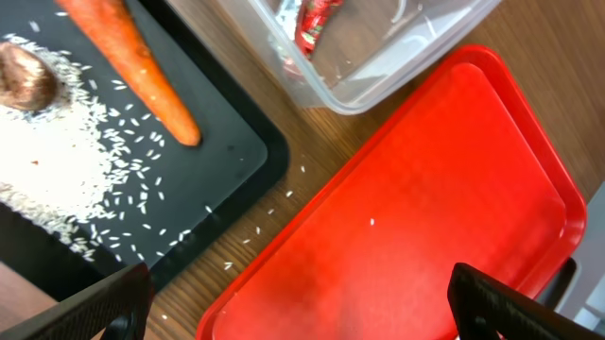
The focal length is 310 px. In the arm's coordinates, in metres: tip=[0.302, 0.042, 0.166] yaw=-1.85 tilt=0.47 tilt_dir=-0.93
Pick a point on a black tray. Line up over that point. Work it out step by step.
Black tray: at (227, 161)
Where the gripper would land: (242, 192)
Error right in the image ≈ -0.012 m
Error up in the image ≈ 0.026 m
Image right, in the arm's axes = (cos(yaw), sin(yaw)) = (cos(-1.85), sin(-1.85)) = (-0.276, -0.961)
Image up, in the arm's axes = (-sin(yaw), cos(yaw)) = (0.961, -0.276)
Move = error right × image right + error up × image up = -0.012 × (-0.276, -0.961) + 0.026 × (0.961, -0.276) = (0.028, 0.004) m
New position = tip + move = (0.302, 0.042) + (0.028, 0.004) = (0.330, 0.046) m
Distance to move = √(0.028² + 0.004²) = 0.028 m
Already lined up (within 0.02 m)? 0.028 ≥ 0.02, so no
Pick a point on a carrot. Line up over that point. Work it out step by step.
Carrot: at (142, 65)
Where the gripper would land: (242, 192)
Error right in the image ≈ -0.069 m
Error up in the image ≈ 0.093 m
Image right, in the arm's axes = (cos(yaw), sin(yaw)) = (cos(-1.85), sin(-1.85)) = (-0.276, -0.961)
Image up, in the arm's axes = (-sin(yaw), cos(yaw)) = (0.961, -0.276)
Move = error right × image right + error up × image up = -0.069 × (-0.276, -0.961) + 0.093 × (0.961, -0.276) = (0.108, 0.041) m
New position = tip + move = (0.302, 0.042) + (0.108, 0.041) = (0.410, 0.083) m
Distance to move = √(0.108² + 0.041²) = 0.116 m
Already lined up (within 0.02 m)? 0.116 ≥ 0.02, so no
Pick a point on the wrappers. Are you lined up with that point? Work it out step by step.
Wrappers: at (317, 23)
Where the gripper would land: (242, 192)
Error right in the image ≈ 0.060 m
Error up in the image ≈ 0.142 m
Image right, in the arm's axes = (cos(yaw), sin(yaw)) = (cos(-1.85), sin(-1.85)) = (-0.276, -0.961)
Image up, in the arm's axes = (-sin(yaw), cos(yaw)) = (0.961, -0.276)
Move = error right × image right + error up × image up = 0.060 × (-0.276, -0.961) + 0.142 × (0.961, -0.276) = (0.120, -0.097) m
New position = tip + move = (0.302, 0.042) + (0.120, -0.097) = (0.422, -0.055) m
Distance to move = √(0.120² + (-0.097)²) = 0.154 m
Lined up (within 0.02 m)? 0.154 ≥ 0.02, so no
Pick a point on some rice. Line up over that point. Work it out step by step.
Rice: at (57, 161)
Where the gripper would land: (242, 192)
Error right in the image ≈ -0.132 m
Error up in the image ≈ 0.027 m
Image right, in the arm's axes = (cos(yaw), sin(yaw)) = (cos(-1.85), sin(-1.85)) = (-0.276, -0.961)
Image up, in the arm's axes = (-sin(yaw), cos(yaw)) = (0.961, -0.276)
Move = error right × image right + error up × image up = -0.132 × (-0.276, -0.961) + 0.027 × (0.961, -0.276) = (0.062, 0.119) m
New position = tip + move = (0.302, 0.042) + (0.062, 0.119) = (0.364, 0.161) m
Distance to move = √(0.062² + 0.119²) = 0.134 m
Already lined up (within 0.02 m)? 0.134 ≥ 0.02, so no
